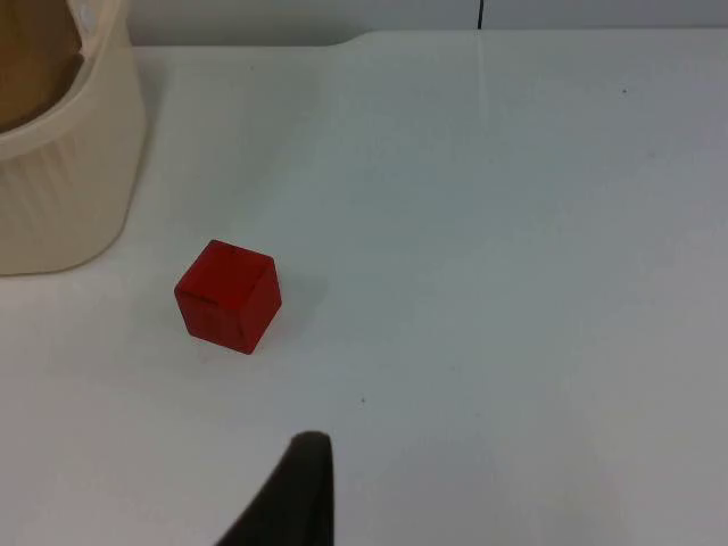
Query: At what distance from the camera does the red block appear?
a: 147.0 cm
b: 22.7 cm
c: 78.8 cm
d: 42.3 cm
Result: d: 42.3 cm
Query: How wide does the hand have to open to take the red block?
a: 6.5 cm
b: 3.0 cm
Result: a: 6.5 cm
